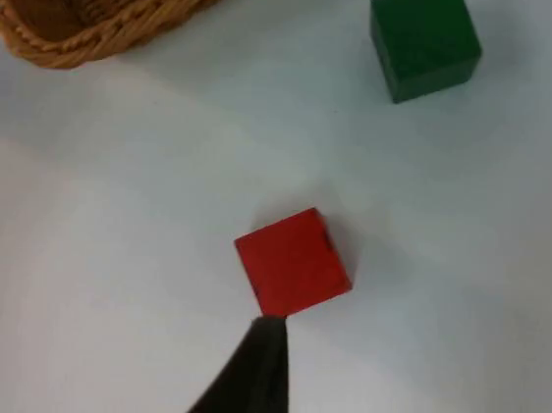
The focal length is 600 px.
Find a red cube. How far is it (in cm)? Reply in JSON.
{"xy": [296, 271], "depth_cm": 31.7}
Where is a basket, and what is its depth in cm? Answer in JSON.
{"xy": [82, 1], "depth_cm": 38.6}
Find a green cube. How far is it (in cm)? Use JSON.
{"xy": [424, 35], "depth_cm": 32.3}
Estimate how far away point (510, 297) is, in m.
0.349
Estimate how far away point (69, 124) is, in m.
0.389
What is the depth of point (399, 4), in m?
0.326
